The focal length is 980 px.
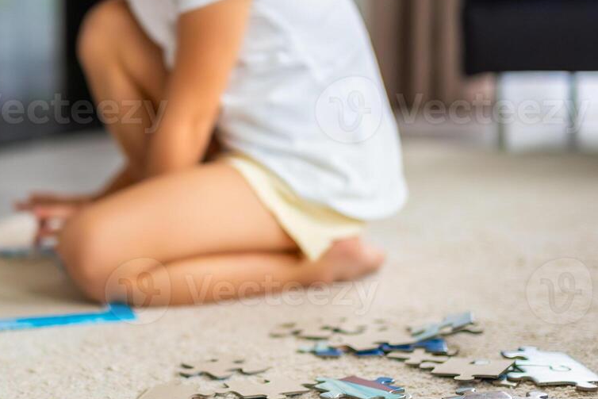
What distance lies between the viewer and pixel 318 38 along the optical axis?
1.24 m

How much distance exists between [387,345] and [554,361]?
6.0 inches

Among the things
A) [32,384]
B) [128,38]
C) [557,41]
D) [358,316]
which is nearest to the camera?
[32,384]

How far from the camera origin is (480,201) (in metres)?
1.80

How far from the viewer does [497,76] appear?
2.44 metres

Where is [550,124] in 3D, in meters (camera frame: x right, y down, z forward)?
(0.79, -0.24, 3.18)

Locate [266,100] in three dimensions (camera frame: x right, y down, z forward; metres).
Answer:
(-0.04, -0.12, 1.21)

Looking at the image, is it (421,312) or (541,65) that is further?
(541,65)

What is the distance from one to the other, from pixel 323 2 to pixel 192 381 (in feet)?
1.86

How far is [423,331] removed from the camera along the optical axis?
3.32 ft

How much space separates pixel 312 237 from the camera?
3.97 feet

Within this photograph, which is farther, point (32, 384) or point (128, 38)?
point (128, 38)

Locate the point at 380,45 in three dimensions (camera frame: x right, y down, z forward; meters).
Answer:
(0.31, -0.59, 3.79)

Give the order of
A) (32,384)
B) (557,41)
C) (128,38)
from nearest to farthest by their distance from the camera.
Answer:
1. (32,384)
2. (128,38)
3. (557,41)

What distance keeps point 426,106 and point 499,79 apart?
1252 millimetres

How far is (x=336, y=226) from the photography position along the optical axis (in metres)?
1.23

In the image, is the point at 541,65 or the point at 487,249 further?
the point at 541,65

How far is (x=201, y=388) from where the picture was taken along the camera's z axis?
87cm

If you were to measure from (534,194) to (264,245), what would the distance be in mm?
807

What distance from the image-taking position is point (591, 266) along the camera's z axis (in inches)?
51.8

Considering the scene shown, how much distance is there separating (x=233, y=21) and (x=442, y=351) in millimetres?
455

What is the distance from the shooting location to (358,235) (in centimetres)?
126

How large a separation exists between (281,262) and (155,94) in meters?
0.30
